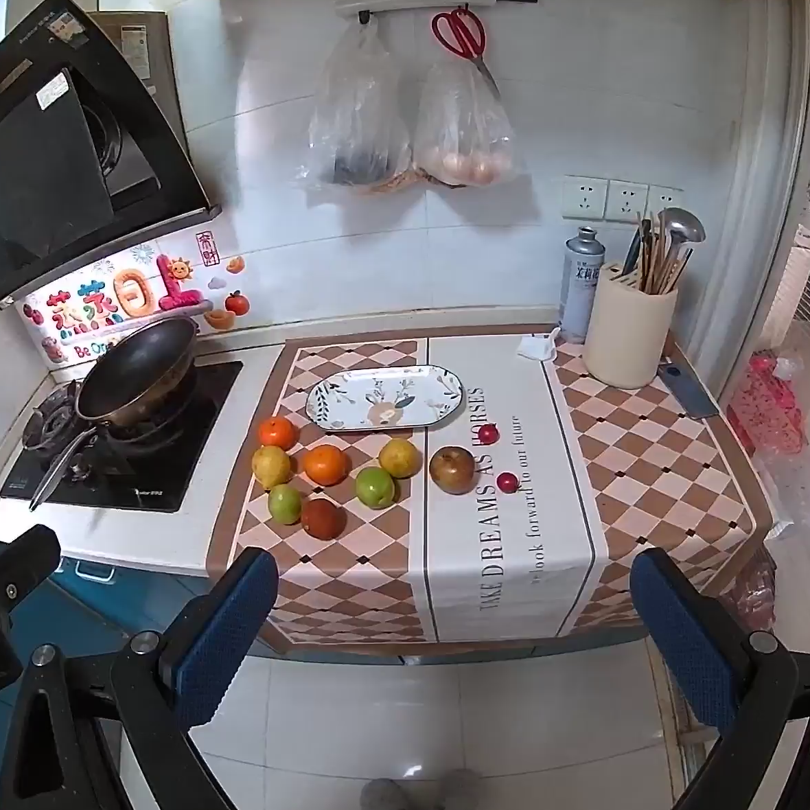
Tell me the actual length of the plate. Answer in a sentence. It's 28.2 cm long.
Could a parallel gripper set to 10 cm close around the brown fruit located at (450,466)? yes
Which is the far one, the brown fruit located at (450,466) or the plate? Answer in a sentence. The plate is farther.
